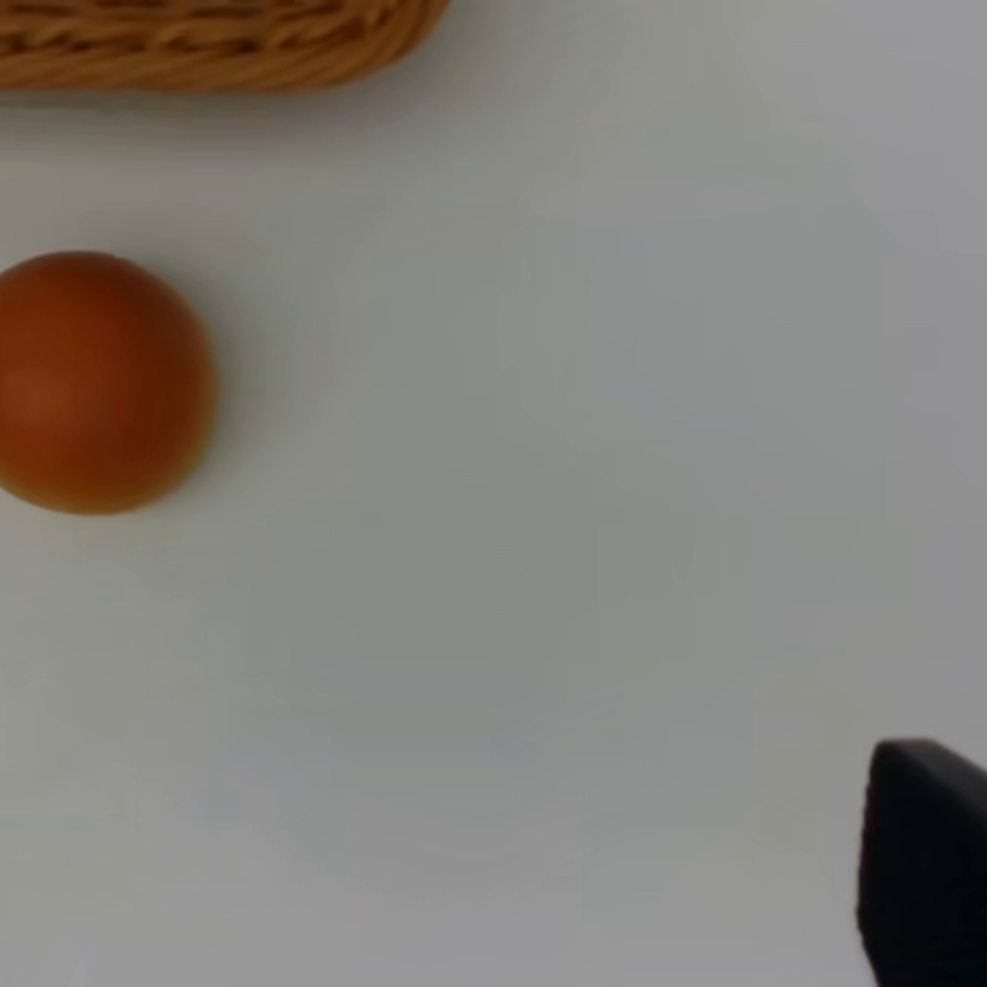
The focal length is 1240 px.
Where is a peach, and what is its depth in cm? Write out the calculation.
Position in the image: (81, 381)
Opposite edges: (82, 251), (82, 513)
Size in the image = 513 - 251 = 262 px
True size ≈ 6.6 cm
Distance = focal length · true size / size in the image = 1240 · 6.6 / 262 = 31.2 cm
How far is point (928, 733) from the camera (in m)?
0.332
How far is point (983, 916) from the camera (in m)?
0.098
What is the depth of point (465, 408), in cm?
34.6
